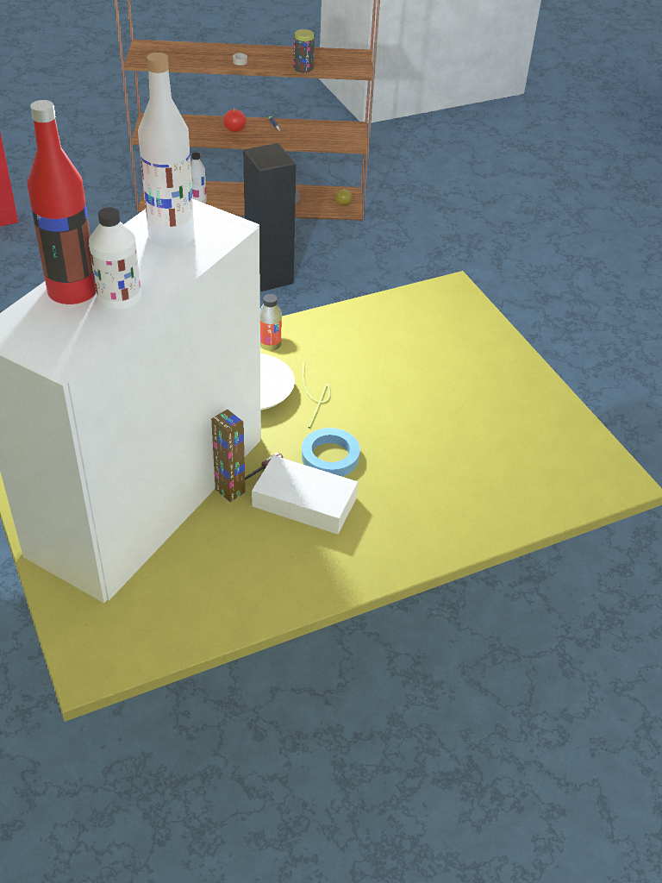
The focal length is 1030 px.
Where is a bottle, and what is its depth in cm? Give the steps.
Location: (165, 162)
Endpoints: (158, 52), (170, 247)
Apparent size = √((170 - 158)² + (247 - 52)²) = 195 px
Real size ≈ 30.4 cm
Depth = focal length · real size / apparent size = 1030 · 30.4 / 195 = 160.6 cm
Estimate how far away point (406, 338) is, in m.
2.33
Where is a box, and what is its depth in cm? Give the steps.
Location: (228, 454)
Endpoints: (214, 456), (244, 455)
Apparent size = √((244 - 214)² + (456 - 455)²) = 30 px
Real size ≈ 5.6 cm
Depth = focal length · real size / apparent size = 1030 · 5.6 / 30 = 192.3 cm
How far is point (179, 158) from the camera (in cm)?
157.0
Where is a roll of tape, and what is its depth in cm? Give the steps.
Location: (335, 439)
Endpoints: (304, 441), (359, 458)
Apparent size = √((359 - 304)² + (458 - 441)²) = 58 px
Real size ≈ 11.6 cm
Depth = focal length · real size / apparent size = 1030 · 11.6 / 58 = 206.0 cm
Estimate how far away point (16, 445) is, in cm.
160.4
